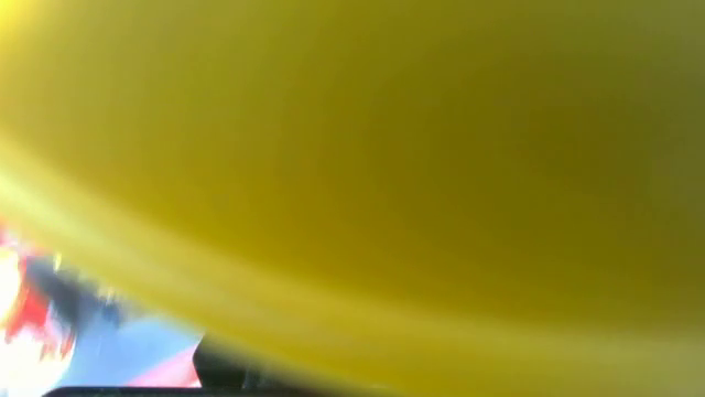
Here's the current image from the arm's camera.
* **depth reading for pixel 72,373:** 32.2 cm
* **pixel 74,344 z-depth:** 33.8 cm
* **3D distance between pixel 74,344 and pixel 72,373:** 2.8 cm
